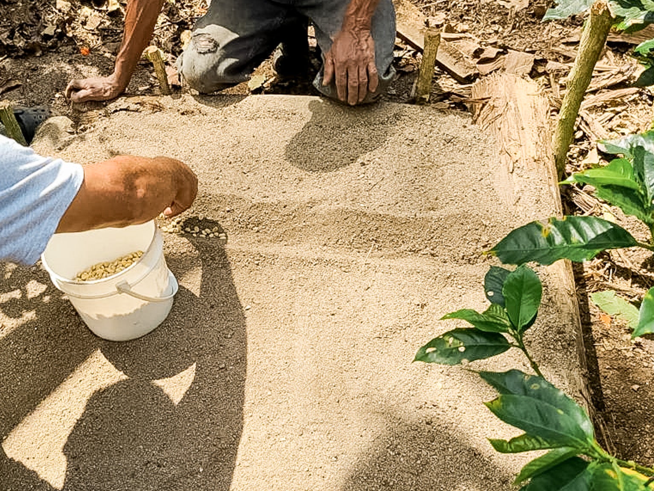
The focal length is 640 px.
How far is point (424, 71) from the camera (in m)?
2.516
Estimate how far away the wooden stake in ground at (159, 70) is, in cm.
273.8
